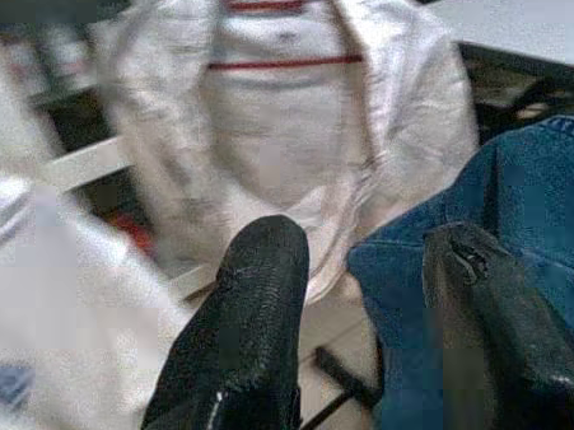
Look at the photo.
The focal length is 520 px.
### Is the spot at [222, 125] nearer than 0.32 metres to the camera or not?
no

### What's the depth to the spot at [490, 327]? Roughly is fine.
approximately 0.07 metres

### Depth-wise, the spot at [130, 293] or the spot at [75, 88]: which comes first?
the spot at [130, 293]

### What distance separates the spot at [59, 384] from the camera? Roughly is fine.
approximately 0.41 metres

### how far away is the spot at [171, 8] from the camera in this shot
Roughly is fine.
approximately 0.48 metres

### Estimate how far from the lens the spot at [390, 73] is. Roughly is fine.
approximately 0.49 metres

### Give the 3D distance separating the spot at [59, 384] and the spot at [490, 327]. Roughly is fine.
approximately 0.41 metres

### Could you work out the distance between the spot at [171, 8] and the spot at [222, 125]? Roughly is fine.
approximately 0.14 metres

